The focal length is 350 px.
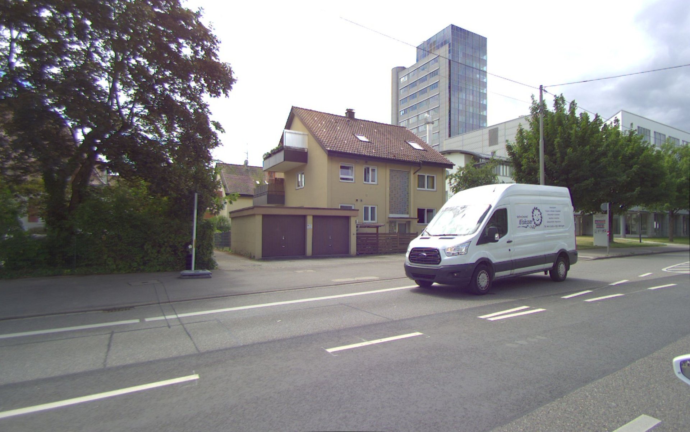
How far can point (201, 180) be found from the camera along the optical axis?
1236 centimetres

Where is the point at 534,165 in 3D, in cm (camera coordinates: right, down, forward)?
(1360, -372, 2581)

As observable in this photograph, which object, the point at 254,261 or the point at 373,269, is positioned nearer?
the point at 373,269

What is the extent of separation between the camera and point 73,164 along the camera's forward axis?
1044 cm

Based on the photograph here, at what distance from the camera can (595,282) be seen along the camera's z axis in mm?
9378

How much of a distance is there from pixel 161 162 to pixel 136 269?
3.57 metres

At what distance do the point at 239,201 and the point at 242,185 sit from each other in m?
2.49

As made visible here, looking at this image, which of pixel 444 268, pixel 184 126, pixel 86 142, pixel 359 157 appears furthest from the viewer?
pixel 359 157

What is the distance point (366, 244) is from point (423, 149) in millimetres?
11861

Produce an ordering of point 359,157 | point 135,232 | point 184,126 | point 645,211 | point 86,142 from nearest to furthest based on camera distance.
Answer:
point 86,142 → point 184,126 → point 135,232 → point 359,157 → point 645,211

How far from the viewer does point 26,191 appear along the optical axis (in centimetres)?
1065

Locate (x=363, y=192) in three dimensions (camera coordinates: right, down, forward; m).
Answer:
(1.16, -1.78, 25.38)

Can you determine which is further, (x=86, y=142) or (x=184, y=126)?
(x=184, y=126)

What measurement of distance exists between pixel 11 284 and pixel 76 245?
2009mm

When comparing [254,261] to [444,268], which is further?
[254,261]

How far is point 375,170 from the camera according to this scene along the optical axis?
25.9 m

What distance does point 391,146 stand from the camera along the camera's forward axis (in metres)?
27.8

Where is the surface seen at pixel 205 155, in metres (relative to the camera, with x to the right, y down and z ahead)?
(-4.50, -1.91, 11.22)

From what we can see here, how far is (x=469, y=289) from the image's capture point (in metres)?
8.58

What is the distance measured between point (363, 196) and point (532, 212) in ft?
53.1

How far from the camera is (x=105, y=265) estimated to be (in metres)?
11.2

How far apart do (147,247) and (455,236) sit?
981 centimetres

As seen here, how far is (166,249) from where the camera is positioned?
1200 centimetres
